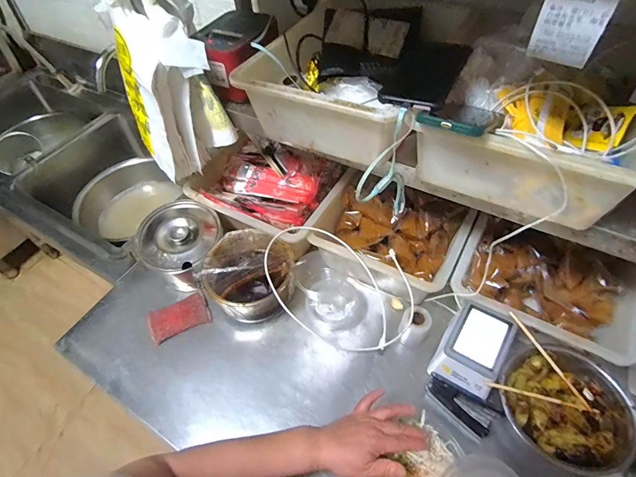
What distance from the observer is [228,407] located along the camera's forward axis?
658mm

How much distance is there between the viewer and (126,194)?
128.6 cm

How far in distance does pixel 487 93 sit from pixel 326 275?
0.424 metres

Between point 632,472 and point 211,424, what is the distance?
2.149ft

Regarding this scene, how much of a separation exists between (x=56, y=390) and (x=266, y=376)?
1.334 m

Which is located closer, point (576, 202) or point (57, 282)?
point (576, 202)

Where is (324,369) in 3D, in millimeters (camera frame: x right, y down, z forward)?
(11, 244, 688)

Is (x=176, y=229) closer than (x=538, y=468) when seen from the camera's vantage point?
No

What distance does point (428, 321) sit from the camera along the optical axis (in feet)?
2.196

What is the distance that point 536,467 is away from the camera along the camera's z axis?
591 millimetres

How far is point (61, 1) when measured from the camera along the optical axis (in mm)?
1301

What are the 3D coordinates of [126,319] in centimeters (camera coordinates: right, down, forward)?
(-40.2, 16.9, 76.0)

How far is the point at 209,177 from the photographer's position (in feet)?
2.962

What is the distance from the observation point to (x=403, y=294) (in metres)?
0.747

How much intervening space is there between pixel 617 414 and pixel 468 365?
0.228 m

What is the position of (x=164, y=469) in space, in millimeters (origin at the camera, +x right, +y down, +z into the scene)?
(-165, 248, 391)

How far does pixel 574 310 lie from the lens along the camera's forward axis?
2.142 feet

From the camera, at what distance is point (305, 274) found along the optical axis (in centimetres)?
76.4

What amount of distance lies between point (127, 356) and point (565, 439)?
77.4 cm

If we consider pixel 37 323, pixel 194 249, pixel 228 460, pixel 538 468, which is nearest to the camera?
pixel 228 460

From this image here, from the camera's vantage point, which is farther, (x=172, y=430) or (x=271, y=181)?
(x=271, y=181)

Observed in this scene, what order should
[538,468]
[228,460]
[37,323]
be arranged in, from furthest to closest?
[37,323]
[538,468]
[228,460]

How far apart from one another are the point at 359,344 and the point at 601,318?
417 mm
